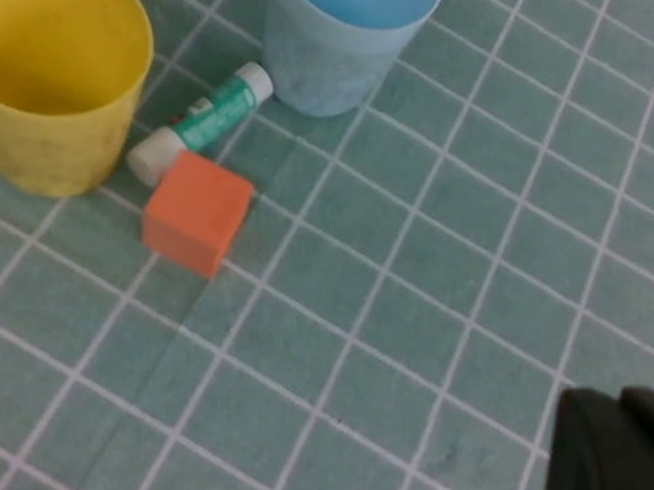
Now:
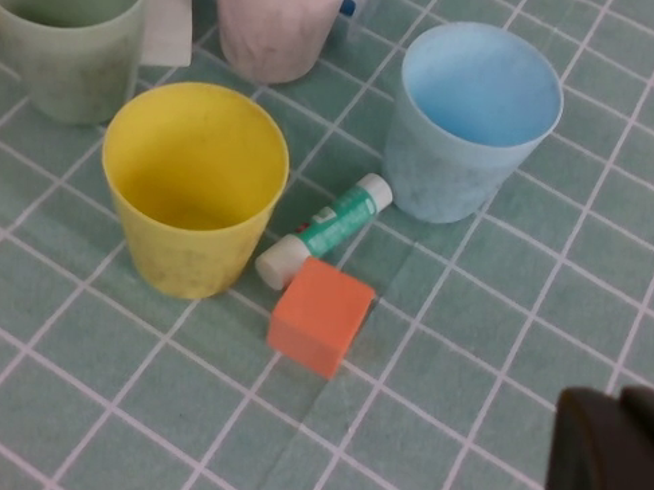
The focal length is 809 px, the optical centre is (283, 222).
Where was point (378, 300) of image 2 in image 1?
[259, 196]
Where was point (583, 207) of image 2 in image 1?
[465, 100]
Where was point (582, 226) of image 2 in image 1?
[464, 119]
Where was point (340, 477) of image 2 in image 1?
[223, 377]
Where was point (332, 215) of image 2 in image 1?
[208, 106]
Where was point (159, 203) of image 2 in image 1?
[16, 92]
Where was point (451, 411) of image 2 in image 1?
[334, 307]
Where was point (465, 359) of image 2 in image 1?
[348, 254]
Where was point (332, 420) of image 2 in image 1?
[213, 321]
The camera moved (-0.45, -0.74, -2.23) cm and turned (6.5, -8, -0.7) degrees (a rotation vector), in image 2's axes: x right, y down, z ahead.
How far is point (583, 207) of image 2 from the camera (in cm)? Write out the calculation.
In image 1: (465, 100)
Lens distortion: small
With the camera's turn undone = (465, 100) rotated by (-6.5, 8, 0.7) degrees = (587, 193)
Shift in y = 193 - 207 = -14 px
Pixels from centre = 193 - 222 = -29 px
Depth = (focal length × move down - pixels from centre × move ahead) / shift = (809 × (-0.74) - (-29) × (-2.23)) / (-14) = (-598.66 - 64.67) / (-14) = -663.33 / (-14) = 47.4 cm
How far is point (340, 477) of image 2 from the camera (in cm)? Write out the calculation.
In image 1: (223, 377)
Lens distortion: small
With the camera's turn undone = (223, 377) rotated by (-6.5, 8, 0.7) degrees = (334, 475)
Shift in x = 334 - 340 = -6 px, too small to triangulate
Estimated depth ≈ 36.9 cm
